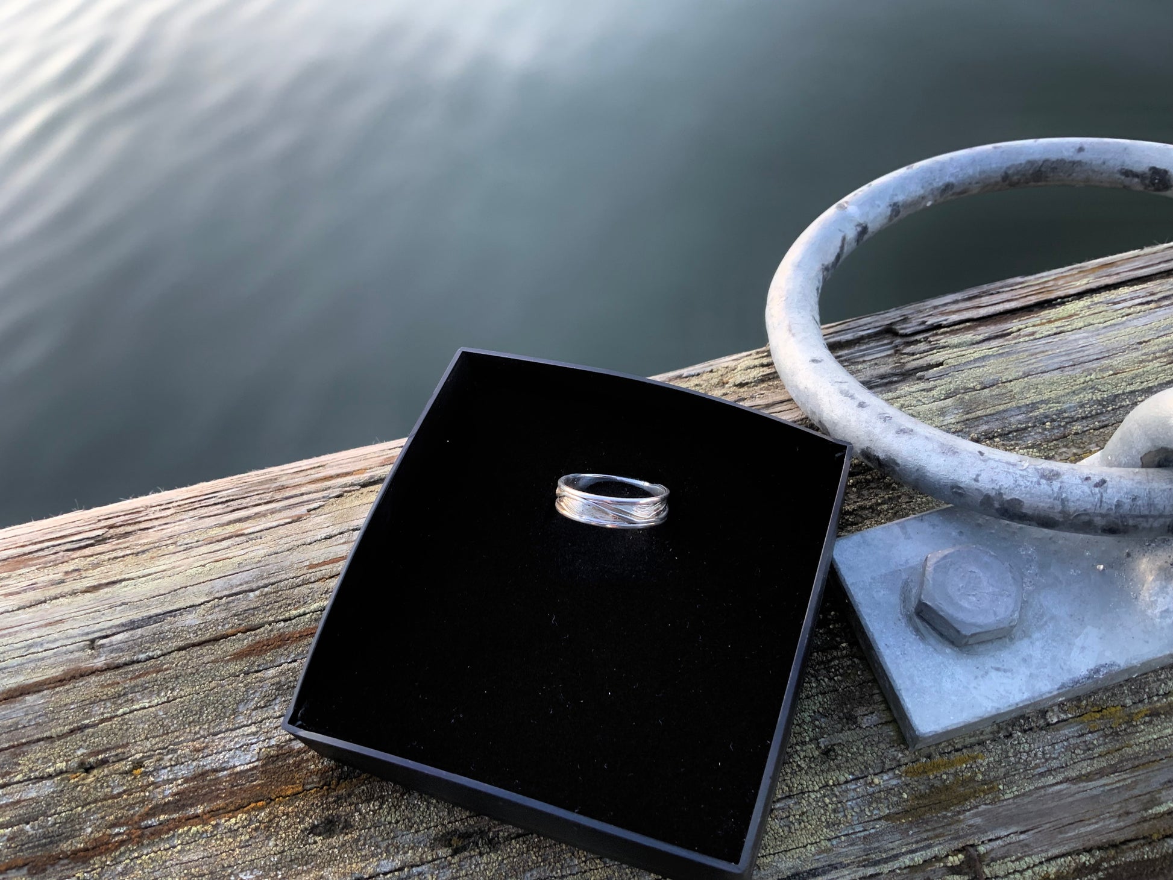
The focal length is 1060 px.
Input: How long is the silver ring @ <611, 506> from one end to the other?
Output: Somewhere around 2.1 cm.
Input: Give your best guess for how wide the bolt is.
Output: Around 1.7 cm across.
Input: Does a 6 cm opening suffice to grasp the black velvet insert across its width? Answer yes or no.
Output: no
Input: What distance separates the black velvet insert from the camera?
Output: That's 18.3 cm.
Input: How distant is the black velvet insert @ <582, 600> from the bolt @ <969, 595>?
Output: Looks like 6.6 cm.
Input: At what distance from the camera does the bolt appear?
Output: The bolt sits about 18.0 cm away.
